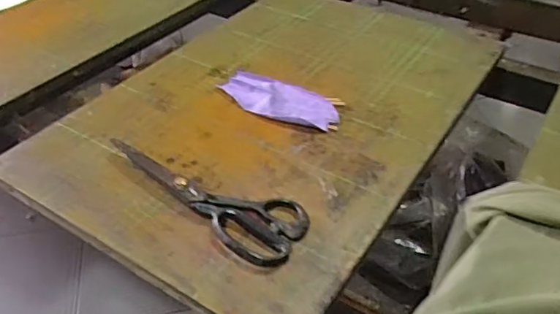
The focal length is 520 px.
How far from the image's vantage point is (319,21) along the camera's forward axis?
2.820 feet

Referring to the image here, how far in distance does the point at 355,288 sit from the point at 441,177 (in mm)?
368

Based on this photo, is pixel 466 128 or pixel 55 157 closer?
pixel 55 157

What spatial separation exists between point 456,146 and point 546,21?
1.804 ft

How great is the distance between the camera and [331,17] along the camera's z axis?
34.35 inches

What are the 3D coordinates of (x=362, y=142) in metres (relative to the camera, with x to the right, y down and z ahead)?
(0.097, -0.017, 0.606)

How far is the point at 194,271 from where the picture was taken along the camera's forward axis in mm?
461

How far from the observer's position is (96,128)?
619 millimetres

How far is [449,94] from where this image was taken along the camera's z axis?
68.4 cm

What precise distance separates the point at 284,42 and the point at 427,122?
27.4cm

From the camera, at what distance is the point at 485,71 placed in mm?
728

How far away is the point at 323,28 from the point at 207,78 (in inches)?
9.12

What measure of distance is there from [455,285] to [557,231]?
0.417ft

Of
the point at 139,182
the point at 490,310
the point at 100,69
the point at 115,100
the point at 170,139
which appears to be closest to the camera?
the point at 490,310

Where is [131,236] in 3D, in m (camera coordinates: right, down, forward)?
(-0.141, 0.076, 0.495)

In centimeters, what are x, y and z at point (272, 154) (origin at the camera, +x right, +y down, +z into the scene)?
(-0.9, -0.3, 58.8)

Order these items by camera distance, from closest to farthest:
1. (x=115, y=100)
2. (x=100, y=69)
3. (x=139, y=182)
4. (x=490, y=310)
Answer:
(x=490, y=310) < (x=139, y=182) < (x=115, y=100) < (x=100, y=69)

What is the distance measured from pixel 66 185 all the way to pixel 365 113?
35.7cm

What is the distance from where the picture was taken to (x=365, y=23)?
850mm

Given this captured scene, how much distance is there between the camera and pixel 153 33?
0.883 meters

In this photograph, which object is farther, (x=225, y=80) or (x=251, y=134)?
(x=225, y=80)

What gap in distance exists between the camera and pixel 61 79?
746 millimetres

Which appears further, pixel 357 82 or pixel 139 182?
pixel 357 82
